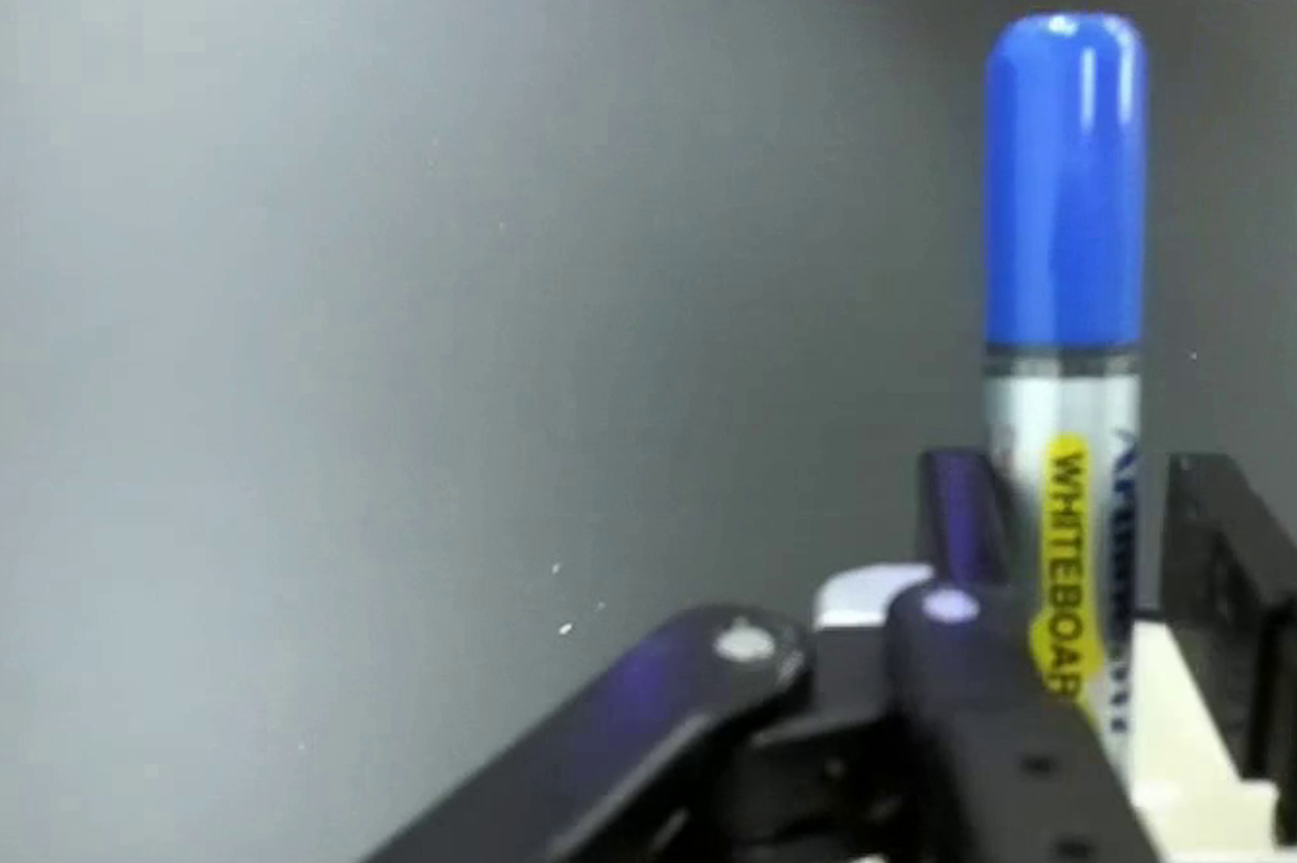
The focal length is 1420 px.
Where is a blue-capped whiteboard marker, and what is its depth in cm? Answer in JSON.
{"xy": [1069, 55], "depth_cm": 15.6}
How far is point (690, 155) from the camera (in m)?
0.348
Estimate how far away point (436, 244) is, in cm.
31.1
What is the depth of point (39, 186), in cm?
29.1
